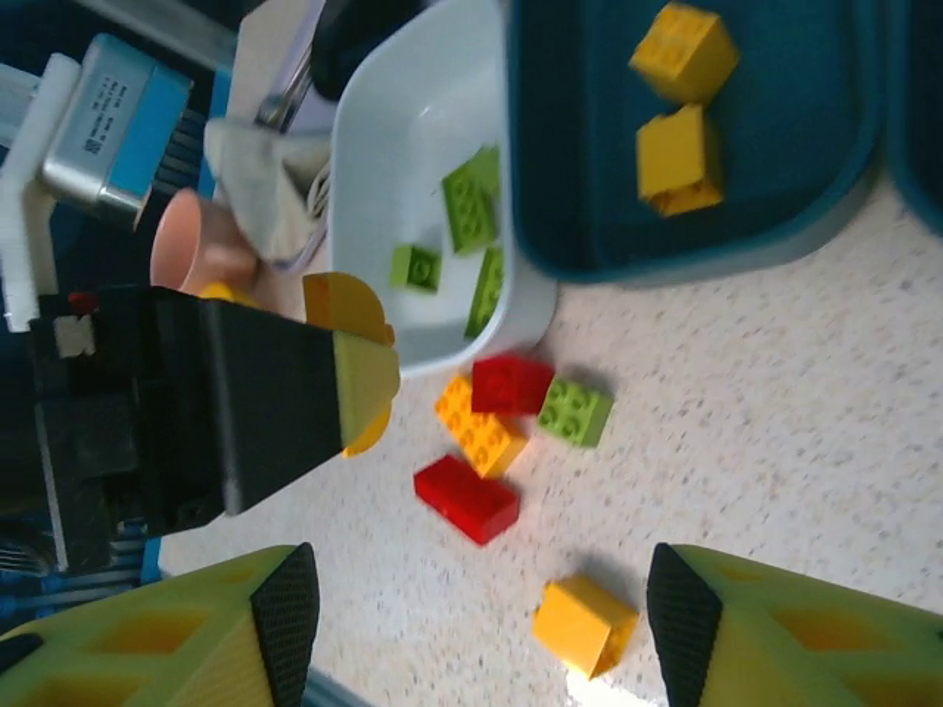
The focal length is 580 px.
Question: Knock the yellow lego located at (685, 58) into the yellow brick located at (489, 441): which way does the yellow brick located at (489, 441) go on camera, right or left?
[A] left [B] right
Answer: A

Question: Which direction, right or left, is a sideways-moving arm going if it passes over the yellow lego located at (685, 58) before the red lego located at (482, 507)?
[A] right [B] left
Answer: B

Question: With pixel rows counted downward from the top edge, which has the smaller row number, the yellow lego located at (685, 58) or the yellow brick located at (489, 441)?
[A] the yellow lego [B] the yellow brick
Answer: A

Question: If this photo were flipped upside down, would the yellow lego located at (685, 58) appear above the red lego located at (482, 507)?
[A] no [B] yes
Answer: A

